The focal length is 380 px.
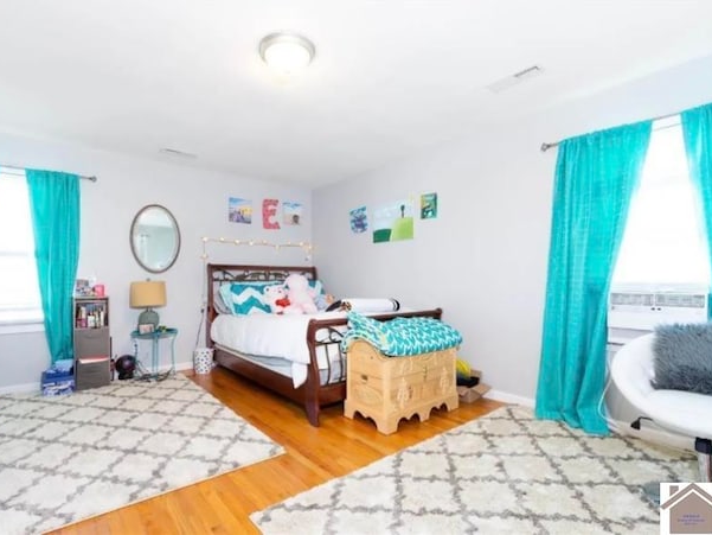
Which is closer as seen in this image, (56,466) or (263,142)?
(56,466)

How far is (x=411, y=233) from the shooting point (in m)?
3.99

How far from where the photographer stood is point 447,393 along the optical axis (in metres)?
2.98

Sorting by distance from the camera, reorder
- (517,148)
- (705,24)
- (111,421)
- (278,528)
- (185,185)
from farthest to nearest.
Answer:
(185,185)
(517,148)
(111,421)
(705,24)
(278,528)

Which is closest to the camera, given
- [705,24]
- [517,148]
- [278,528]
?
[278,528]

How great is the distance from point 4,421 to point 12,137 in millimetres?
2473

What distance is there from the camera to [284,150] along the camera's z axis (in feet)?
12.7

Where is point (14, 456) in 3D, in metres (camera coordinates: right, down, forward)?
(-1.98, 1.09, 2.18)

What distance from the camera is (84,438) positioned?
243cm

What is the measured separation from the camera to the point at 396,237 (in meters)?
4.17

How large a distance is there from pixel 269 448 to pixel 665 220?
2.90 metres

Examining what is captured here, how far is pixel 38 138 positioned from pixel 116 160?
0.64 metres

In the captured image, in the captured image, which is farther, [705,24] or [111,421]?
[111,421]

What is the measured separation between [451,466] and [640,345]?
1.19m

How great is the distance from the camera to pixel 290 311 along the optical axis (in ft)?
13.0

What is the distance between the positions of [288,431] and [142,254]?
2682 millimetres

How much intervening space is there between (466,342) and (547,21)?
8.05ft

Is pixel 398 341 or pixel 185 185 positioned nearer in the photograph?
pixel 398 341

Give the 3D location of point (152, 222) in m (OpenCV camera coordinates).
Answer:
(-2.23, -0.49, 4.15)

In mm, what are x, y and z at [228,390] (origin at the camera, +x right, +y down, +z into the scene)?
(-1192, 1147, 3546)

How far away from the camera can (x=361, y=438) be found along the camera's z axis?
2493 mm

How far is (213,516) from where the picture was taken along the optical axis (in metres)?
1.68

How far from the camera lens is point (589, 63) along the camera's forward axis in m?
2.39
